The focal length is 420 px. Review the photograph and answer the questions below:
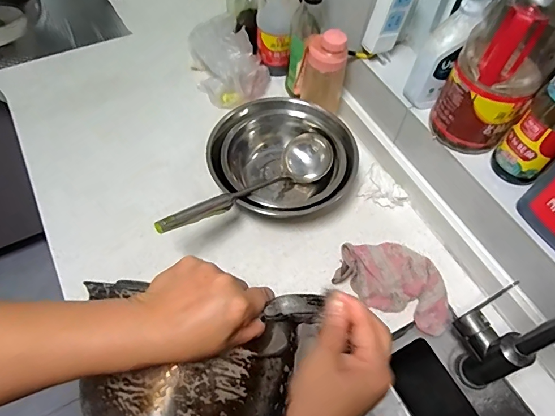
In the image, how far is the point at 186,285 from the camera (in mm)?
334

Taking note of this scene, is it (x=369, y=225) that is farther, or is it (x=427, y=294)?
(x=369, y=225)

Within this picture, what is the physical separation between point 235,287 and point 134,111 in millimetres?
629

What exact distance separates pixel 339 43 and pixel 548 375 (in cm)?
57.9

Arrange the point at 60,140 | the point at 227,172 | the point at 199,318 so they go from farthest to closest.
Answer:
the point at 60,140, the point at 227,172, the point at 199,318

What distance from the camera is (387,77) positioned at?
72.6cm

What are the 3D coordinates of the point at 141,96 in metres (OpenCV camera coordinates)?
(-0.283, -0.233, 0.871)

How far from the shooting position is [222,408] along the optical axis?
368 mm

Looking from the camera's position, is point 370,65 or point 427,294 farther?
point 370,65

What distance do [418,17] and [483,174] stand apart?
0.306 meters

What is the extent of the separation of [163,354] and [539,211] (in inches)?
19.25

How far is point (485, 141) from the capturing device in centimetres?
59.8

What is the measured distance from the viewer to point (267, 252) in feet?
2.213

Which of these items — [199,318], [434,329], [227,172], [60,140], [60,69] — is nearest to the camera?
[199,318]

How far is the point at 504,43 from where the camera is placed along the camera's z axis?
1.587ft

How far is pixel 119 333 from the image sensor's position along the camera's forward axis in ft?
1.035

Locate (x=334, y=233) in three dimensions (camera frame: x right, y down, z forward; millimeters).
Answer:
(94, 42, 693)

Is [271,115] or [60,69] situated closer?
[271,115]

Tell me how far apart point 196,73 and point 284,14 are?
0.229 metres

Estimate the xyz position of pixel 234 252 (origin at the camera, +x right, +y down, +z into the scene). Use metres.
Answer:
(-0.069, 0.072, 0.674)

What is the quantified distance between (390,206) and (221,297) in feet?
1.546

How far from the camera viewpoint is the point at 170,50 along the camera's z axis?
3.007 feet

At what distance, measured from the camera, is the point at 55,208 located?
72.6 cm
